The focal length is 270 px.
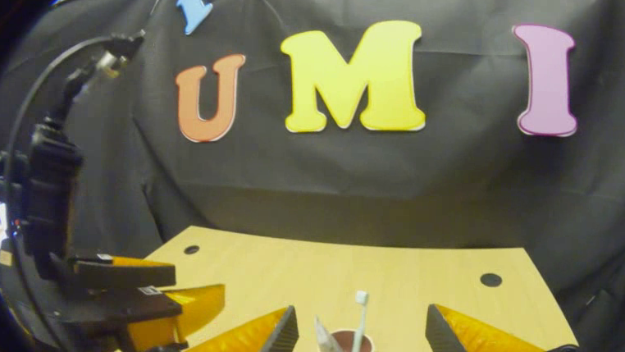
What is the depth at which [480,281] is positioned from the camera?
440 mm

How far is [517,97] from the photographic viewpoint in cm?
41.4

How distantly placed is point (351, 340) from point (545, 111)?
636 millimetres

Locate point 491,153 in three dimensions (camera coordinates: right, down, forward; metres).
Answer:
(0.390, -0.067, 0.480)

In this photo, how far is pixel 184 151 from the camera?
2.913ft

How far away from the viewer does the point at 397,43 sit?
1.734ft

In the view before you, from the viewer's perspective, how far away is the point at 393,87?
0.559 meters

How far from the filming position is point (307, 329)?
1.323 ft

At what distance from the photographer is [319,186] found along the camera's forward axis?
691mm

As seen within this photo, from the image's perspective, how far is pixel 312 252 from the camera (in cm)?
67.2

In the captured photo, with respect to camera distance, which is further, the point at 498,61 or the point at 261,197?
the point at 261,197

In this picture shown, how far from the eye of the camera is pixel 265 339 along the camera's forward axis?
102 millimetres

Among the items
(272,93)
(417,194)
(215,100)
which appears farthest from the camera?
(215,100)

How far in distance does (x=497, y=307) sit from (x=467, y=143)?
0.406 m

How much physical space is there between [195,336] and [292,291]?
24.7 centimetres

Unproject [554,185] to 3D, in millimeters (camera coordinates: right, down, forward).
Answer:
(557, 9, 421)

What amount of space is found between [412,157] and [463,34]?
369 millimetres

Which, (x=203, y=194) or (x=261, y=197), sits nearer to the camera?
(x=261, y=197)

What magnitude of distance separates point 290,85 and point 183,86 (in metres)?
0.471

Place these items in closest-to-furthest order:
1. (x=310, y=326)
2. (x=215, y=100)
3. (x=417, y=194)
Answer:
(x=310, y=326) → (x=417, y=194) → (x=215, y=100)

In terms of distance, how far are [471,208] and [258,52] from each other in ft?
2.535

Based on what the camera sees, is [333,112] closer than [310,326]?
No

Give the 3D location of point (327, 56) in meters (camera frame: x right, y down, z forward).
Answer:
(0.024, -0.351, 0.615)
